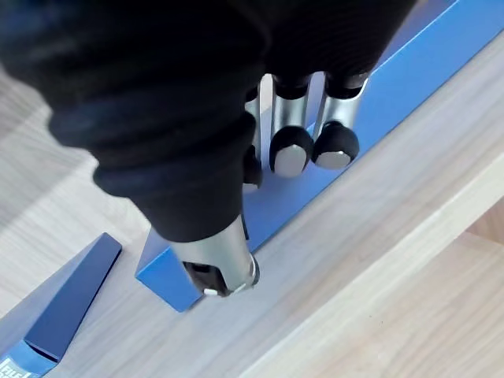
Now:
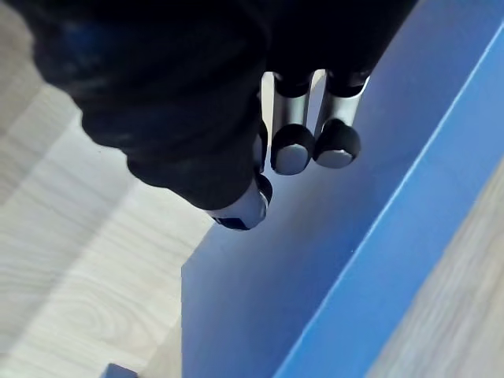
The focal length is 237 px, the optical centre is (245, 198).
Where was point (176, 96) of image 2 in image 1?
on the gripper
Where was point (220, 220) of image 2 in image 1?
on the gripper
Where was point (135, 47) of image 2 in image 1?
on the gripper
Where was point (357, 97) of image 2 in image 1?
on the gripper
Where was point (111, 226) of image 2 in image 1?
hidden
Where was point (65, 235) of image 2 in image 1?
hidden
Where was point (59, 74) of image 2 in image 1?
on the gripper
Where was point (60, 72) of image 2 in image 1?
on the gripper
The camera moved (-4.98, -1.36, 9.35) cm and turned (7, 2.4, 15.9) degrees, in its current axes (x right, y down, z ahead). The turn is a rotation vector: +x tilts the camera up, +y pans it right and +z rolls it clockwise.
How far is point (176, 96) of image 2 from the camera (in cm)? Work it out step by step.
In image 1: it moves with the camera, so can't triangulate
Depth by eye ≈ 4.6 cm
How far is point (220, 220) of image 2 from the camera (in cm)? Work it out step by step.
In image 1: it moves with the camera, so can't triangulate
Depth by eye ≈ 9.8 cm
